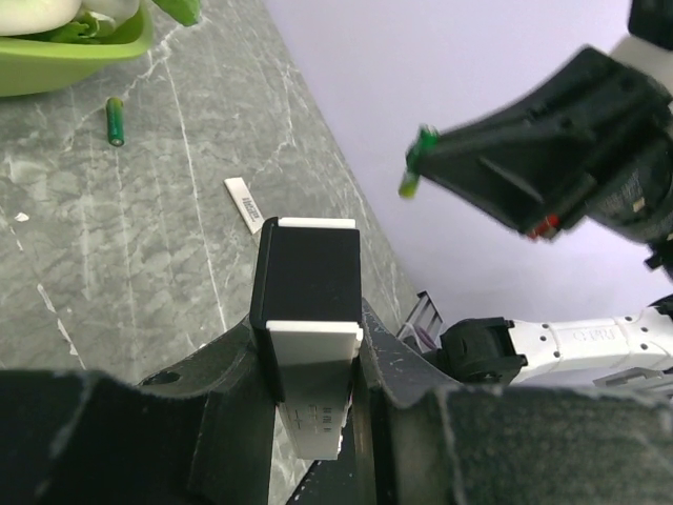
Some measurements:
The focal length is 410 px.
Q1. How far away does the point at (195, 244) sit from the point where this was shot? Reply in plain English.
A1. The point at (195, 244) sits 0.35 m from the camera.

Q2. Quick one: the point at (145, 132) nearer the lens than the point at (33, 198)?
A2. no

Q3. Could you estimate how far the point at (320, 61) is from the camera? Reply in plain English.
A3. The distance from the camera to the point at (320, 61) is 0.79 m.

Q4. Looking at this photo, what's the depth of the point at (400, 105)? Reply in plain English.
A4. By my estimate, the point at (400, 105) is 0.75 m from the camera.

